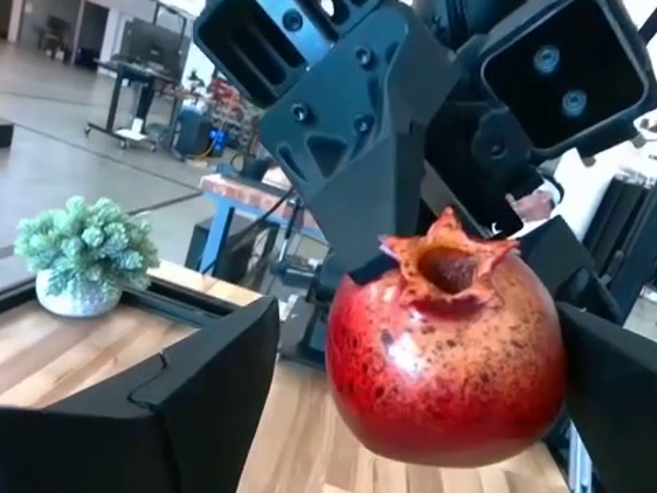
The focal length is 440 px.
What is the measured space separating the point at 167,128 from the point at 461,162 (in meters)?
5.866

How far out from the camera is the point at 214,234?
1.850 meters

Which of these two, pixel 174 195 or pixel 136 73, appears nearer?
pixel 174 195

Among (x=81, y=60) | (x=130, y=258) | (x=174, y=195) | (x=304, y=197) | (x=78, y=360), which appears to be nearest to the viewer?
(x=304, y=197)

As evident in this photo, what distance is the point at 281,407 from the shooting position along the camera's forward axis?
0.541 m

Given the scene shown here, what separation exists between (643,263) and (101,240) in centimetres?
67.3

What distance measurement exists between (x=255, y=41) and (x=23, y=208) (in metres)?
3.677

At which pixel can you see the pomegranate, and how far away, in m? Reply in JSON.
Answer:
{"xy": [444, 358], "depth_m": 0.071}

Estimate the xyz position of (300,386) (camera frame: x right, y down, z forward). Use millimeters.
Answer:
(-36, 187, 593)

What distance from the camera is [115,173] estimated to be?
470.5cm

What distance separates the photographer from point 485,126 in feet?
0.489

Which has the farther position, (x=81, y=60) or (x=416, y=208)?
(x=81, y=60)

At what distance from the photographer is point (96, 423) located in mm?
48

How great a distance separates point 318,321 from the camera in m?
0.653

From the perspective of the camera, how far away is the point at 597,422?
7.9cm

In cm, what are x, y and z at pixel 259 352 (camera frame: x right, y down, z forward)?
(-1.4, 2.2, 9.2)

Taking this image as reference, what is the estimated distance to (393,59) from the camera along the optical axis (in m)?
0.114

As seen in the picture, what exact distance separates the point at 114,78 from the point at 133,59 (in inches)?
15.74
